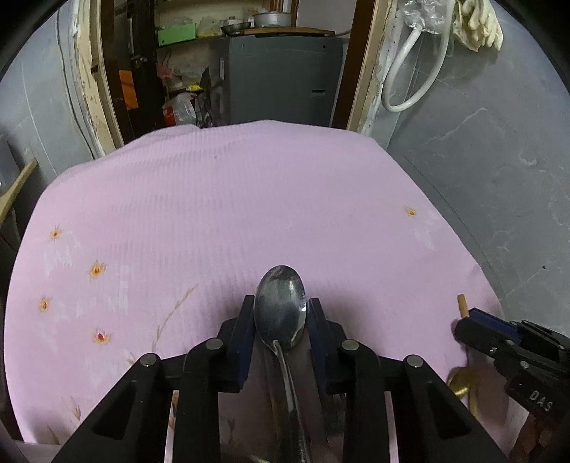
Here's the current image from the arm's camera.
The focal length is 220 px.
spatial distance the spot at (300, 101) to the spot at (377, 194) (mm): 831
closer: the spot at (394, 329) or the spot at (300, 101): spot at (394, 329)
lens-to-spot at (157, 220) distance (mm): 142
